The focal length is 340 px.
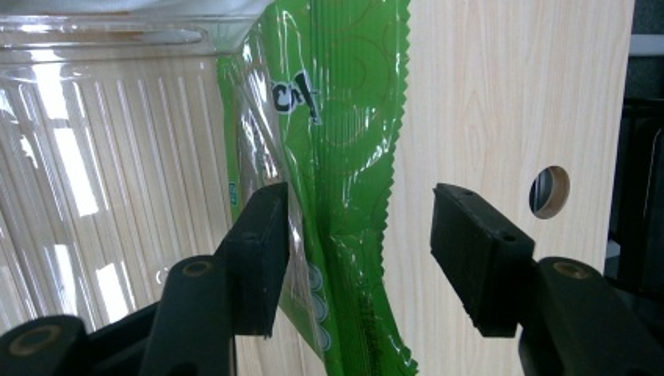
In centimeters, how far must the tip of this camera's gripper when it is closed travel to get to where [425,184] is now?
16.1

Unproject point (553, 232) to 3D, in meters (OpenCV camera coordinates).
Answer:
(0.209, 0.042, 0.318)

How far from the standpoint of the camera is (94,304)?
202 millimetres

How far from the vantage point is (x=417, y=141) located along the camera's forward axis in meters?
0.250

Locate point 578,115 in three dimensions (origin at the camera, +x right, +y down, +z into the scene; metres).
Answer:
(0.218, -0.064, 0.297)

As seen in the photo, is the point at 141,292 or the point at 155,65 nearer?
the point at 155,65

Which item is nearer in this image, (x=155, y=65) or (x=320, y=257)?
(x=320, y=257)

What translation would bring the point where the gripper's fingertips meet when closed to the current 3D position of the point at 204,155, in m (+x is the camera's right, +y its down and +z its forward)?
(-0.085, -0.026, 0.093)

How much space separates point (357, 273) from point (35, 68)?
0.641 feet

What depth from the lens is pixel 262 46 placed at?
67 millimetres

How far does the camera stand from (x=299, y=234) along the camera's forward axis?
0.076 meters

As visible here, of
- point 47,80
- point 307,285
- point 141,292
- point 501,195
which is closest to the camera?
point 307,285

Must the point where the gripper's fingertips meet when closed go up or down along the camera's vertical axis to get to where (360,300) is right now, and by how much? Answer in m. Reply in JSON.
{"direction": "down", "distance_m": 0.021}

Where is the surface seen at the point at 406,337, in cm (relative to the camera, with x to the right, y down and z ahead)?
(6.3, 12.7, 28.7)

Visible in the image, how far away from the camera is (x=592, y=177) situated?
1.050 ft

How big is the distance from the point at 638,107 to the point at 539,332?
37.90 inches

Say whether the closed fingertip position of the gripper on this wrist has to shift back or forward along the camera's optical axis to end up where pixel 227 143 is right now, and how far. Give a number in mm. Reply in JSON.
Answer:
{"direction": "forward", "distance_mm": 76}

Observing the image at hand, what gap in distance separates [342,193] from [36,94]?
7.24 inches

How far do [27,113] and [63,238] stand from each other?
6.9 centimetres

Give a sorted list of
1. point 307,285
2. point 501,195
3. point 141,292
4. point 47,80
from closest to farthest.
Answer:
point 307,285 < point 47,80 < point 141,292 < point 501,195

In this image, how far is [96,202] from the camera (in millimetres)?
191

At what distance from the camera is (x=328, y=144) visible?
0.082m

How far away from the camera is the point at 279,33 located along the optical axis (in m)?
0.076

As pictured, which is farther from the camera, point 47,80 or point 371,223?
point 47,80

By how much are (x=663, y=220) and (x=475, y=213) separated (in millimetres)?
949

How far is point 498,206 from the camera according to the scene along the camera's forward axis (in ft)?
0.948

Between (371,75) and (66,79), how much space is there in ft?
0.587
